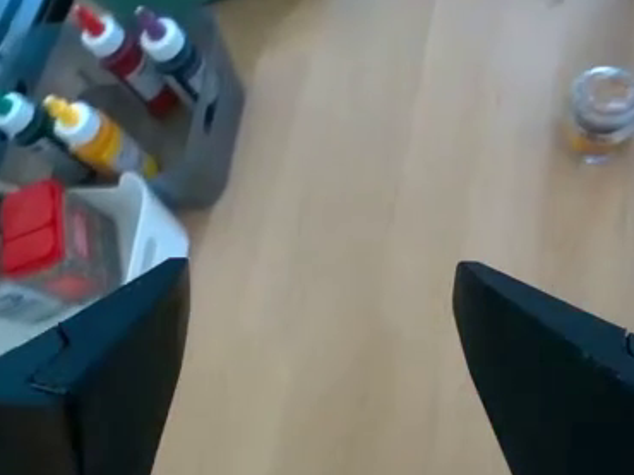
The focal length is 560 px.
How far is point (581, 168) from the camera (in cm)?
36.1
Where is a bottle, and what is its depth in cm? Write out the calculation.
Location: (98, 141)
Endpoints: (83, 159), (112, 122)
Span in the image = sqrt((112 - 83)**2 + (159 - 122)**2) = 47 px
True span ~ 3.3 cm
Distance from the camera = focal length * true span / span in the image = 560 * 3.3 / 47 = 39.3 cm
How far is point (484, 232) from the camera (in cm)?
36.5
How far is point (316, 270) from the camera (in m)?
0.393
